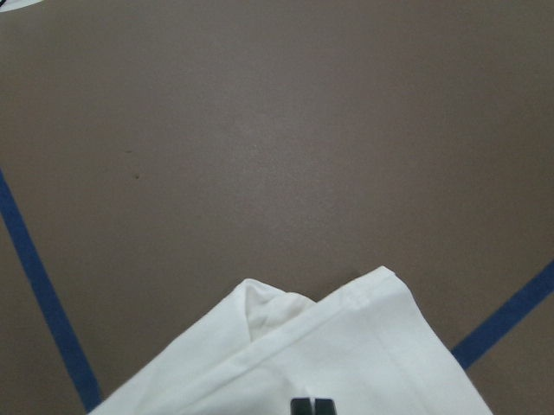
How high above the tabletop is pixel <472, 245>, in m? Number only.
0.000

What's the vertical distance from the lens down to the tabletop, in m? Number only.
0.202

